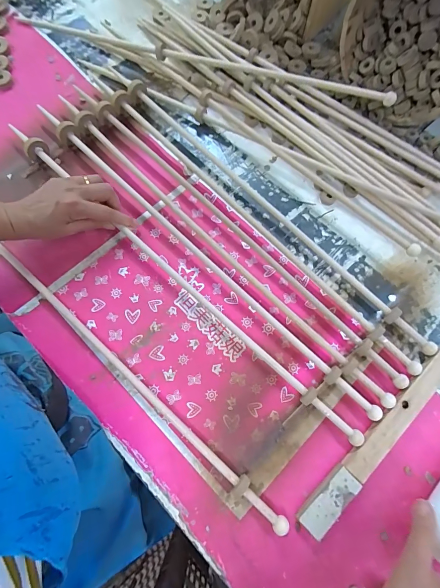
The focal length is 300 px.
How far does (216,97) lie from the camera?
0.532m

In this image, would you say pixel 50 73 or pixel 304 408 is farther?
pixel 50 73

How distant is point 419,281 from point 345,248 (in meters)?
0.121

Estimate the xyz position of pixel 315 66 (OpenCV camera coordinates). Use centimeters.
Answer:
(18.0, -42.5, 56.3)

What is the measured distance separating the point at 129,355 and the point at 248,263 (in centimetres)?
21.8

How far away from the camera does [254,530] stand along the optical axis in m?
0.349

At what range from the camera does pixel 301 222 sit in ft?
1.573

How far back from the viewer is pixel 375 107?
0.519 metres

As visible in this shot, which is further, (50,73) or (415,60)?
(50,73)

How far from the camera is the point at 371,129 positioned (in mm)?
522

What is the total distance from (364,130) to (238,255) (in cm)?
32.6

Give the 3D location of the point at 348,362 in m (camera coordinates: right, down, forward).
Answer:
(0.171, 0.092, 0.390)

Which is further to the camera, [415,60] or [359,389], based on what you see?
[415,60]

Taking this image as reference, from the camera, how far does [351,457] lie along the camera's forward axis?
36.3cm

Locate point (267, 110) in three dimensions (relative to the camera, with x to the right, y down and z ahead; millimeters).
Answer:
(84, -320, 528)

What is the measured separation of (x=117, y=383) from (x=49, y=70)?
1.933ft

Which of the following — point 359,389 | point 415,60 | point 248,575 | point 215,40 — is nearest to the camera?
point 248,575

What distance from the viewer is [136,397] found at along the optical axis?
0.396 metres

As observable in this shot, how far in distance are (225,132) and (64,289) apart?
373 millimetres

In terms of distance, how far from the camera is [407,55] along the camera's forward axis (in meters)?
0.460

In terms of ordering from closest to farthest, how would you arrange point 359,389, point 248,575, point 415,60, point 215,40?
point 248,575, point 359,389, point 415,60, point 215,40

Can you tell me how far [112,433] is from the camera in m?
0.382

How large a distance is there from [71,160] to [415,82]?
580 mm
